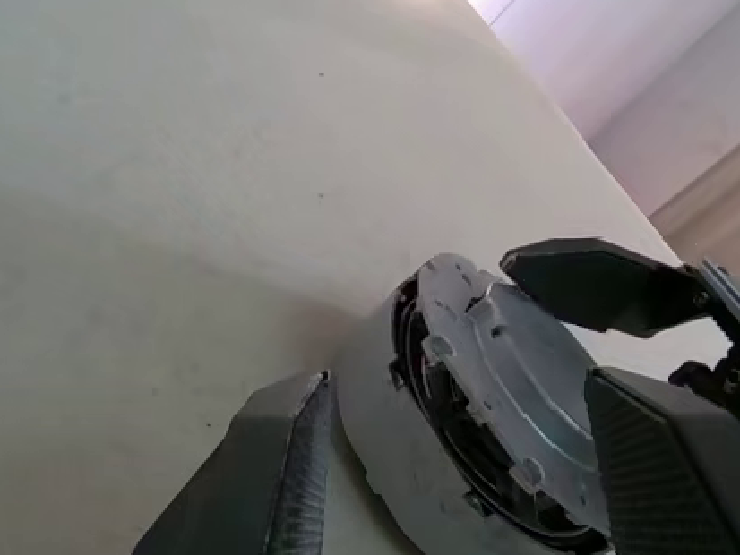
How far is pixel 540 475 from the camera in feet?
0.510

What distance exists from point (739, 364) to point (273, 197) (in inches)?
6.19

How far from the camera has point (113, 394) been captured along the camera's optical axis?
15.6 centimetres

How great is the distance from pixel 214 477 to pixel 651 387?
2.18 inches

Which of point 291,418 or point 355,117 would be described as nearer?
point 291,418

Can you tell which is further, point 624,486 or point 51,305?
point 51,305

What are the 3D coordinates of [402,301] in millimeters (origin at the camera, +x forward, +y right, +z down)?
(196, 9, 7)

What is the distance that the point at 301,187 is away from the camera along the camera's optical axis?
0.855ft

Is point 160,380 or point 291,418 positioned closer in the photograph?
point 291,418

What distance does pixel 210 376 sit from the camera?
0.176 metres

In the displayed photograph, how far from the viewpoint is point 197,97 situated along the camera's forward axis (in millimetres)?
253

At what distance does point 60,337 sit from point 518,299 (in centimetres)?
12.0

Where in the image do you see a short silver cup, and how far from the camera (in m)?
[481,432], 0.164 m

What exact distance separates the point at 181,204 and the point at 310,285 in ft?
0.152

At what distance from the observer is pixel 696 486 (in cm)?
6.7

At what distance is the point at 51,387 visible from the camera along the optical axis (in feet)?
0.481

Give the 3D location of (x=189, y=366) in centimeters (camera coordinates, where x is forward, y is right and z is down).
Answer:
(17.5, -4.5, 2.2)

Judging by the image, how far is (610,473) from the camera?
9.5 centimetres
